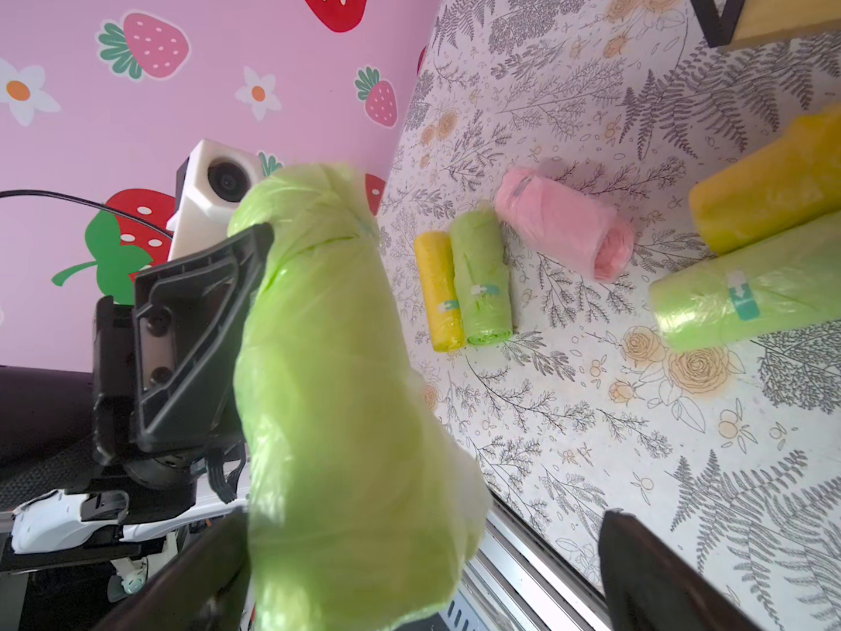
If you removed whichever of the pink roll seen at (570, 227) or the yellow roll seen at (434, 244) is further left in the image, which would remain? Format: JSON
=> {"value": "the pink roll"}
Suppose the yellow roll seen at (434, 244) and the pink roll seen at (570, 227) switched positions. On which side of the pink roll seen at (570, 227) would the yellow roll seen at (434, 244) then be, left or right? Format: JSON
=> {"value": "right"}
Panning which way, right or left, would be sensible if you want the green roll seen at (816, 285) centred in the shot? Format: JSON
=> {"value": "right"}
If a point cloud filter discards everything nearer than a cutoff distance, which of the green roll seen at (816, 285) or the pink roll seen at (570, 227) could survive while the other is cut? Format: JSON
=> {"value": "the pink roll"}
